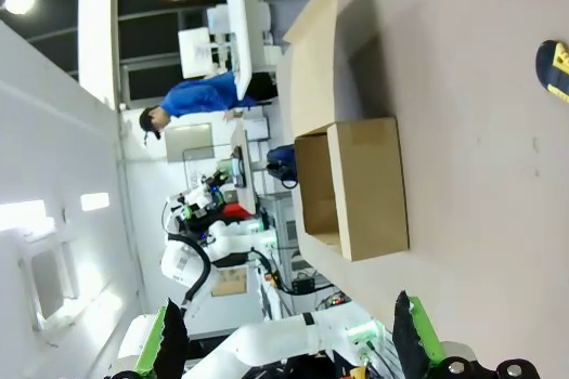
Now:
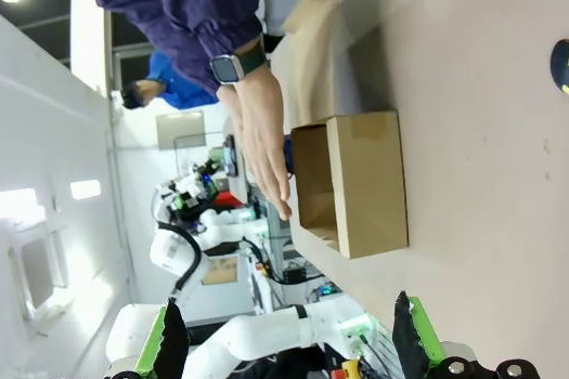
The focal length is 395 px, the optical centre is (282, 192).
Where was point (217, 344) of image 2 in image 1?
[225, 352]
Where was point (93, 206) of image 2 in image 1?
[103, 218]
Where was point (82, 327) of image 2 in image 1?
[93, 338]
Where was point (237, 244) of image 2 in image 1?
[246, 254]
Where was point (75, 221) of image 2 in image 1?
[85, 233]
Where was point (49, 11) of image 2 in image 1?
[56, 23]
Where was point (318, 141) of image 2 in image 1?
[320, 148]
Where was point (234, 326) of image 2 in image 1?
[242, 332]
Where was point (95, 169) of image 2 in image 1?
[105, 182]
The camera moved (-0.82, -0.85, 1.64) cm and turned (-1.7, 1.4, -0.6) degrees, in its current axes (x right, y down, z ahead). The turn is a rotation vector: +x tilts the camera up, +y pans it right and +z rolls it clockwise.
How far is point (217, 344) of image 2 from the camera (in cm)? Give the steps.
Same point in image 1: (225, 352)
Lens distortion: too large to triangulate
Estimated depth ≈ 97.4 cm
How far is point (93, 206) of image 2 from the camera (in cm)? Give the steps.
Same point in image 1: (103, 218)
Lens distortion: too large to triangulate
Estimated depth ≈ 466.6 cm
